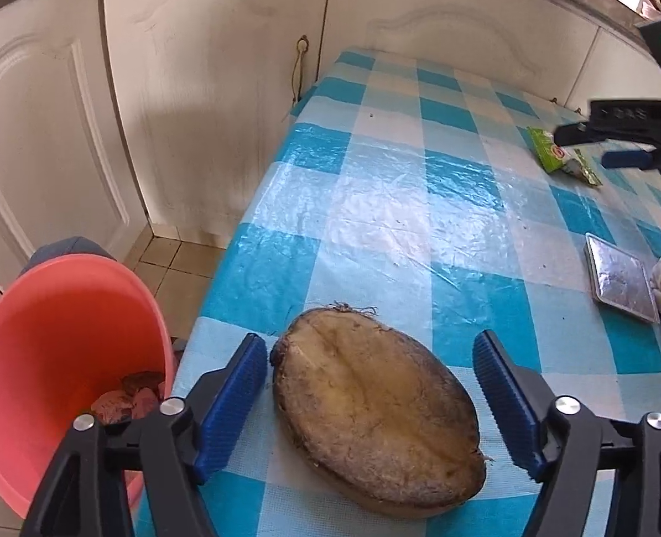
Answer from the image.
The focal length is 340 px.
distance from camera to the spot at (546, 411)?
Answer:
Estimated at 67 mm.
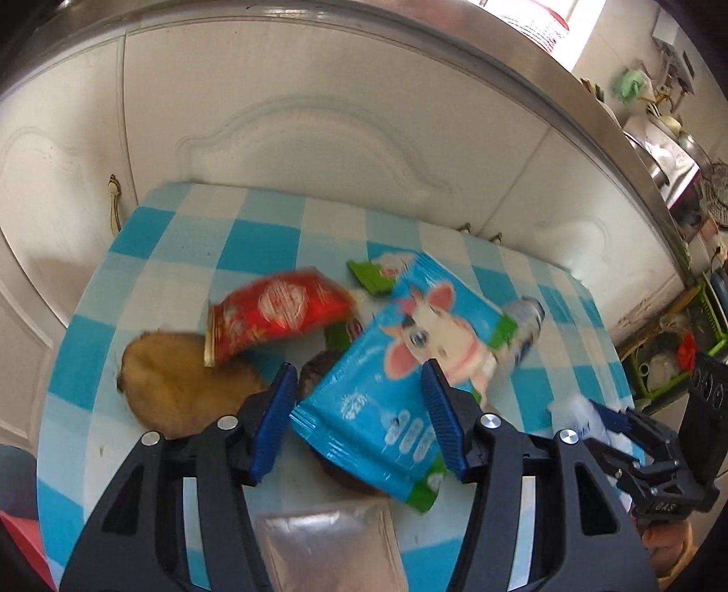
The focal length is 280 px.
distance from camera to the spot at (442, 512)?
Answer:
Estimated at 118 mm.
